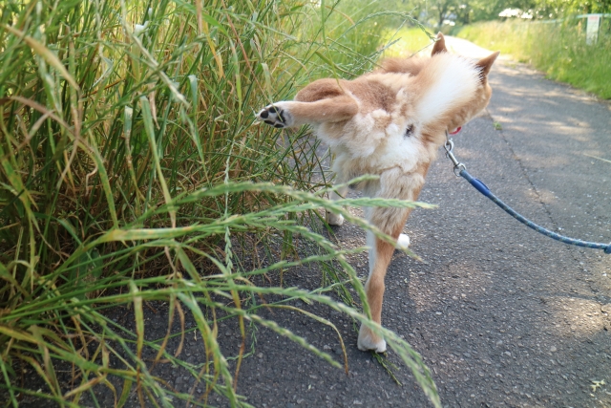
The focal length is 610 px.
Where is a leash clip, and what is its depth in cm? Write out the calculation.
Position in the image: (452, 155)
Edges: (446, 129), (459, 175)
Apparent span = sqrt((459 - 446)**2 + (175 - 129)**2) = 48 px
True span ~ 6.5 cm
Distance = focal length * true span / apparent span = 610 * 6.5 / 48 = 82.6 cm
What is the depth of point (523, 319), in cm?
78.5
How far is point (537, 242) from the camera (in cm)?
98.7
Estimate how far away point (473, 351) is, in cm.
72.1
